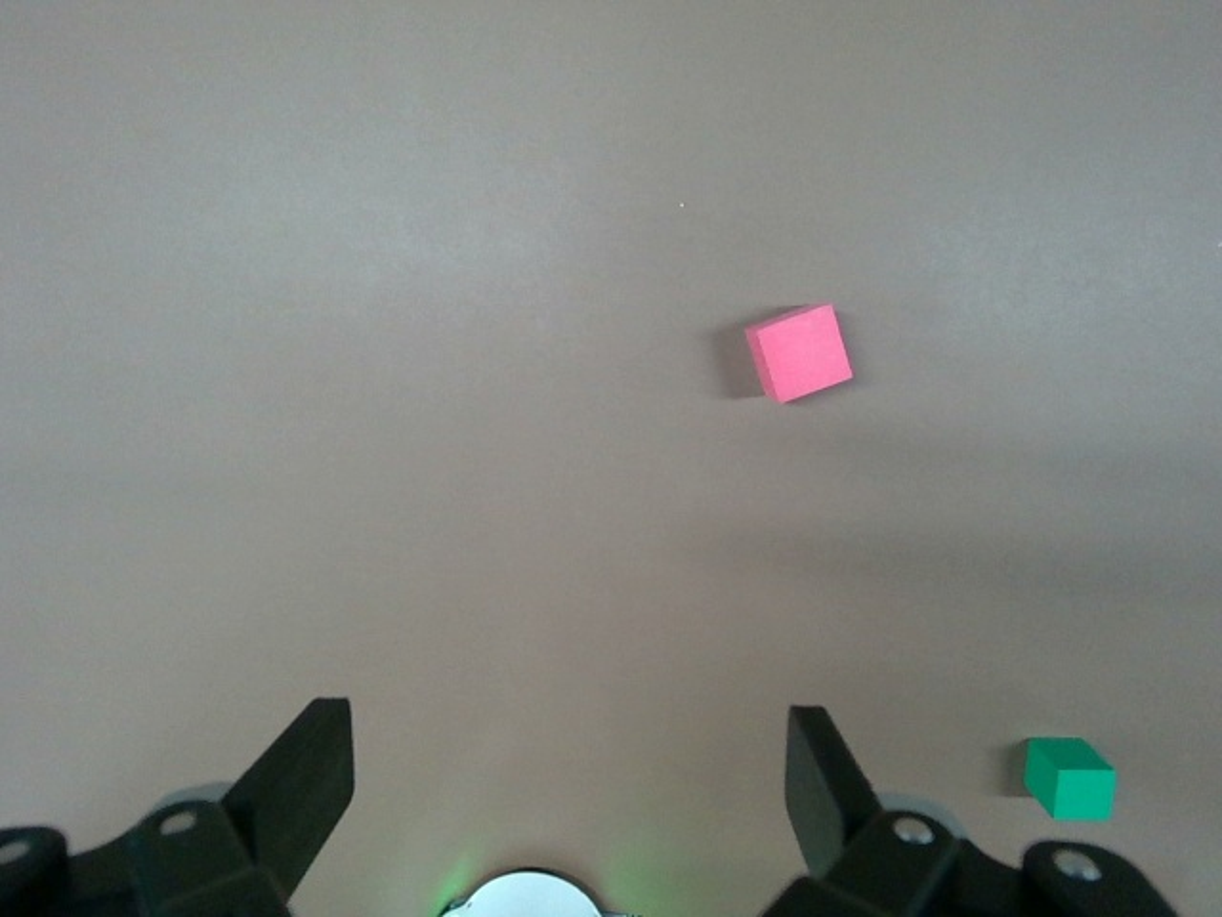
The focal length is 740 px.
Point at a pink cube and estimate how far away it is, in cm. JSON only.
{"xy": [799, 354], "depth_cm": 56.0}
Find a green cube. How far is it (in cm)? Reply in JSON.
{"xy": [1072, 778], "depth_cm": 63.3}
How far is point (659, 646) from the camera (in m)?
0.673
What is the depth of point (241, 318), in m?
0.624
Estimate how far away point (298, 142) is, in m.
0.594
